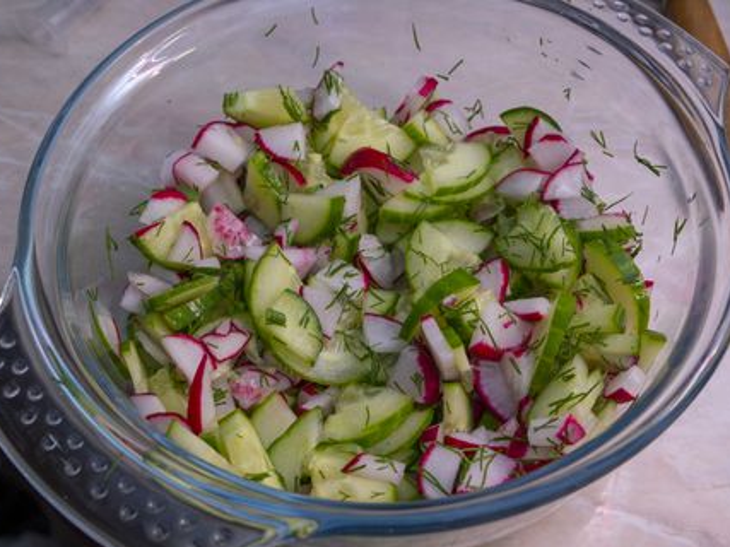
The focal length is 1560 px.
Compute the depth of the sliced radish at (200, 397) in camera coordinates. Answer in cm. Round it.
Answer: 48 cm
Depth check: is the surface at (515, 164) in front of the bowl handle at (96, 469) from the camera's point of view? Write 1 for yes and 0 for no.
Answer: 0
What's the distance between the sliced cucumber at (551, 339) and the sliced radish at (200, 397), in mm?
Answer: 110 mm
